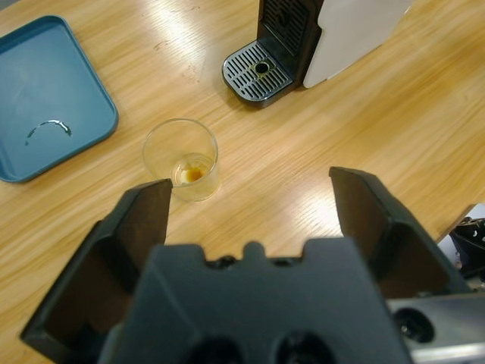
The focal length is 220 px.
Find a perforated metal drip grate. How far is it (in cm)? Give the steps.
Pixel: (251, 71)
Opposite edges: (235, 52), (272, 96)
Size in the image = sqrt((272 - 235)^2 + (96 - 52)^2) = 57 px
Actual size: about 8.3 cm
Depth = focal length * actual size / size in the image = 220 * 8.3 / 57 = 32.0 cm
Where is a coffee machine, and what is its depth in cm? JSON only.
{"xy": [308, 39], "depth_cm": 24.4}
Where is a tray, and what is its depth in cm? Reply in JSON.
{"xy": [57, 110], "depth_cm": 30.3}
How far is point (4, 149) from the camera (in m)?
0.287
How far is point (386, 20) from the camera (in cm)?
29.1
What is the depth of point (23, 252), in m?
0.263
